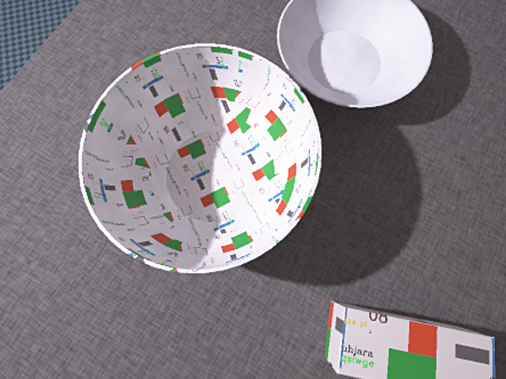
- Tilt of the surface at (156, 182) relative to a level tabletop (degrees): 42
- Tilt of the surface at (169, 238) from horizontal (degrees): 54
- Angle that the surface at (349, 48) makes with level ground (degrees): 0
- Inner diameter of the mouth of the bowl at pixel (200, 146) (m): 0.20
